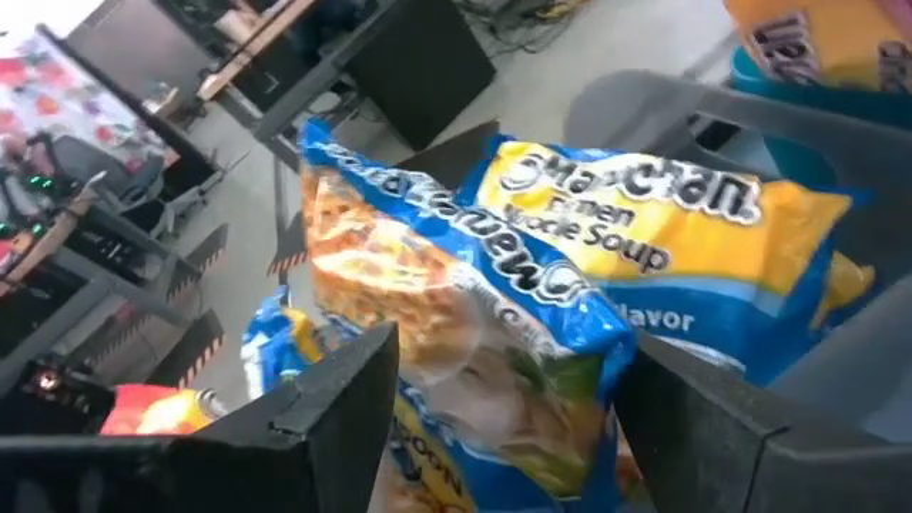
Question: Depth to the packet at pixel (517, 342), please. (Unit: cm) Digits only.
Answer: 9.0

